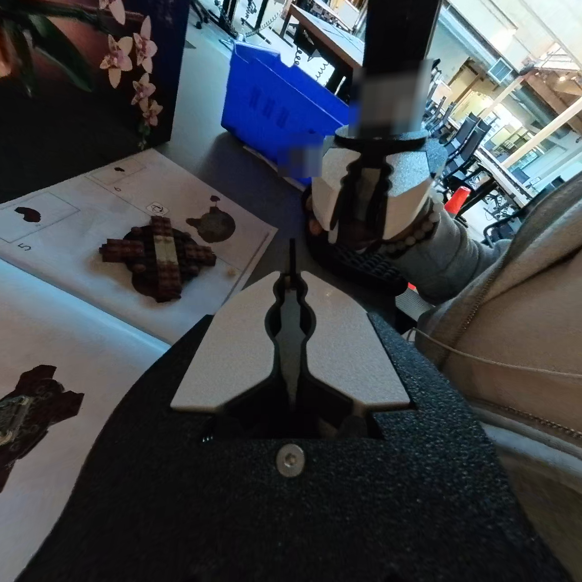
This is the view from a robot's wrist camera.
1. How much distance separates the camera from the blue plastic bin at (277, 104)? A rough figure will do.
I'd estimate 34 centimeters.
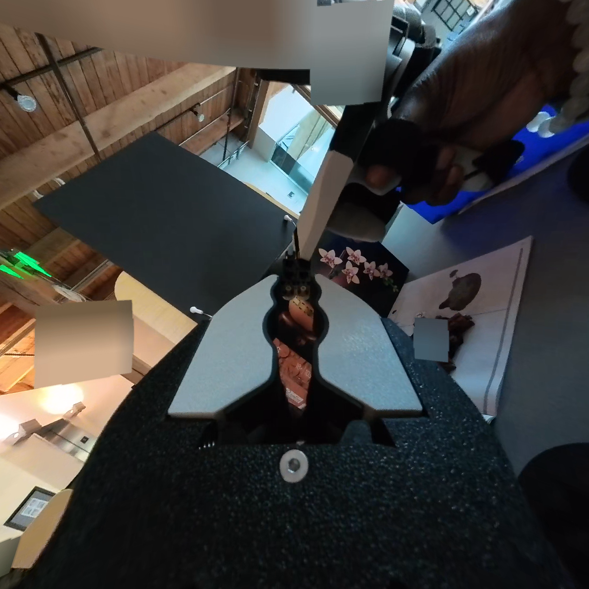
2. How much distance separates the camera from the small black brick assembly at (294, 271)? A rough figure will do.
I'd estimate 14 centimeters.
